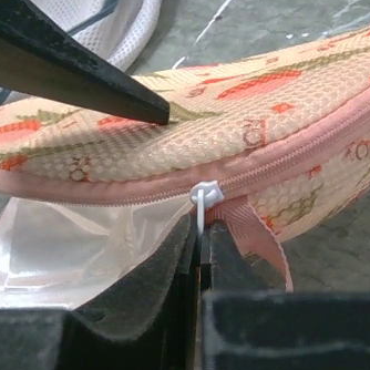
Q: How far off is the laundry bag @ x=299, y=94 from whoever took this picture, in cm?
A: 14.5
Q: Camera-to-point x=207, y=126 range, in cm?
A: 14.7
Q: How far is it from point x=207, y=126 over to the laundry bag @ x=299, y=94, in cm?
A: 3.0
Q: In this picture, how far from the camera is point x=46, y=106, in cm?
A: 18.5
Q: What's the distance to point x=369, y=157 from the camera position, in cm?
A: 14.6
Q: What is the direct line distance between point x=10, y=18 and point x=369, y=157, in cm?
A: 10.8
